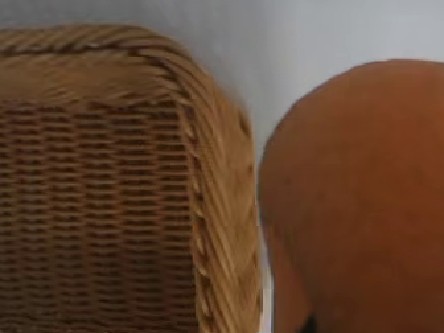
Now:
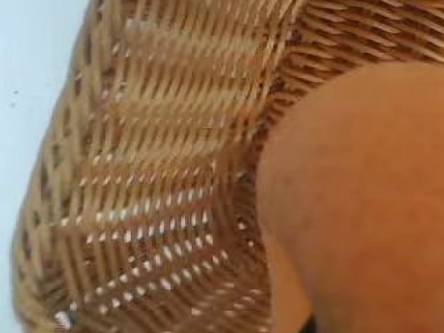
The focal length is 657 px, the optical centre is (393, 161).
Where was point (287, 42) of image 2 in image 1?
out of view
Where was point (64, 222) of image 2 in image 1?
out of view
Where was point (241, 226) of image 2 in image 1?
out of view
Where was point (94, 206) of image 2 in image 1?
out of view
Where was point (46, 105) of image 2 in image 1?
out of view
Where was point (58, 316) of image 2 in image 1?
out of view
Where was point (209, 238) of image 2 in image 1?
out of view
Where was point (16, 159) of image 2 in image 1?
out of view
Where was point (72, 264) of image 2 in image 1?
out of view
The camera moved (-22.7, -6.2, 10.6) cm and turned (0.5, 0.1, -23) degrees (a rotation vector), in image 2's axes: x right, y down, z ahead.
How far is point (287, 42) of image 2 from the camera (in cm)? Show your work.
Same point in image 1: out of view, so can't triangulate
Depth ≈ 27.3 cm
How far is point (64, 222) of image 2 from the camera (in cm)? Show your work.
Same point in image 1: out of view, so can't triangulate
Depth ≈ 22.5 cm
